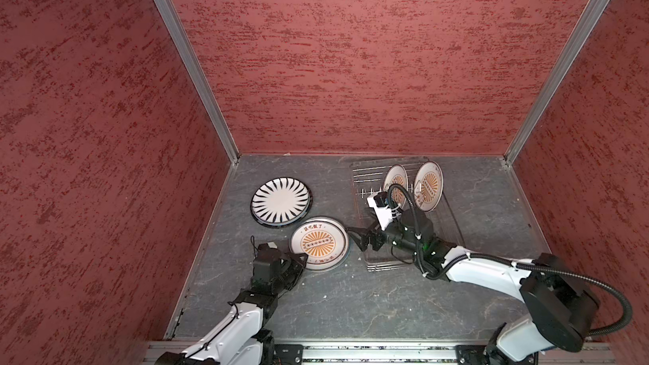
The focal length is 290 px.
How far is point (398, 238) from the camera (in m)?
0.71
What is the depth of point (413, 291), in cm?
87.8
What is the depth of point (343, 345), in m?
0.79
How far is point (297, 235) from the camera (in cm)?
96.5
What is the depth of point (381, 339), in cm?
79.3
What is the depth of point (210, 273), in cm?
90.7
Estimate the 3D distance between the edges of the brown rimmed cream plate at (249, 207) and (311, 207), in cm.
22.3
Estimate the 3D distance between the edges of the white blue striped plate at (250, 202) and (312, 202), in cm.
22.7
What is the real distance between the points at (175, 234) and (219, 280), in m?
0.19
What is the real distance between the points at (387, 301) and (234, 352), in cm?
45.5
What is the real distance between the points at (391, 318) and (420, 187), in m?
0.45
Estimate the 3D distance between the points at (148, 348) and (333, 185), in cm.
73.6
